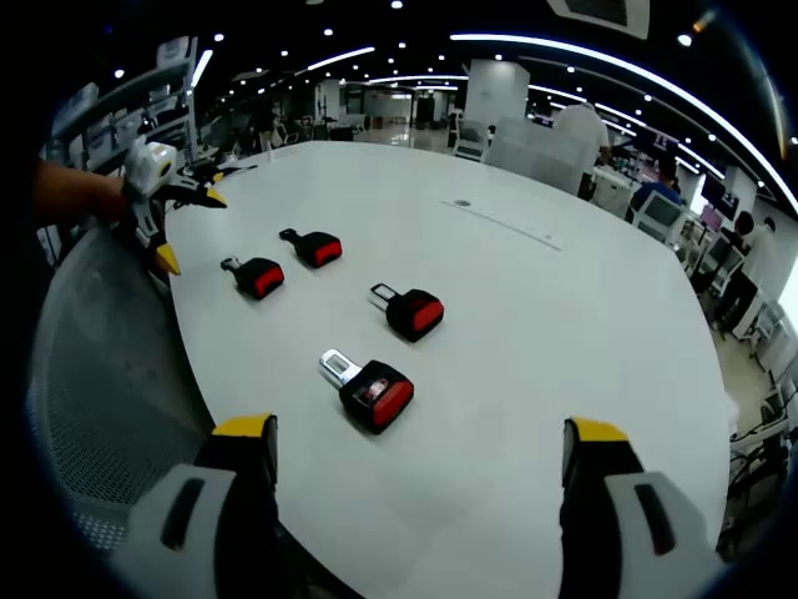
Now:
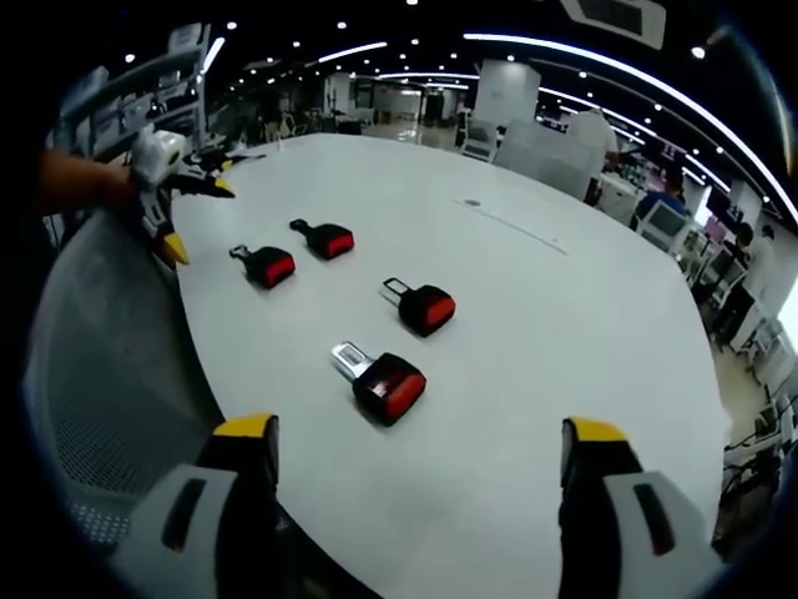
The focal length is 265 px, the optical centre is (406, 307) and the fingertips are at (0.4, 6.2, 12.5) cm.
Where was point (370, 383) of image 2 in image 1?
[356, 392]
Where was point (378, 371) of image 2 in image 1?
[364, 379]
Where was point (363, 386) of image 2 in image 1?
[349, 394]
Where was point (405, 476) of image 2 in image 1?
[396, 483]
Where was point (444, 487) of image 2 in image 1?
[436, 494]
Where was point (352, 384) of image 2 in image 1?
[339, 393]
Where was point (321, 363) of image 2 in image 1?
[309, 372]
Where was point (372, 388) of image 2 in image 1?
[358, 397]
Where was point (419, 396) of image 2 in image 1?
[408, 402]
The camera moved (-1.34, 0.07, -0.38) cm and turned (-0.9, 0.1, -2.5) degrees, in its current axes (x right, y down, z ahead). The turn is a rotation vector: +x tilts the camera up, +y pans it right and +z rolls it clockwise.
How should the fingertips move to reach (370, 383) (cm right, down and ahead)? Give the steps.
Match in image 1: (356, 392)
Lens distortion: too large to triangulate
Depth ≈ 19.9 cm
Right of the camera ≈ -2.8 cm
Down from the camera ≈ 5.9 cm
From the fingertips = (right, down, depth) − fingertips = (-2.8, 5.9, 19.9) − (0.4, 6.2, 12.5) = (-3.2, -0.3, 7.4) cm
Would the fingertips close on that exact spot? no
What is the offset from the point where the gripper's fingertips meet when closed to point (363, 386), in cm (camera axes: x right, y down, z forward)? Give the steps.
Match in image 1: (349, 394)
Lens distortion: too large to triangulate
Depth ≈ 20.1 cm
Right of the camera ≈ -3.4 cm
Down from the camera ≈ 6.2 cm
From the fingertips = (right, down, depth) − fingertips = (-3.4, 6.2, 20.1) − (0.4, 6.2, 12.5) = (-3.8, 0.0, 7.6) cm
Would the fingertips close on that exact spot? no
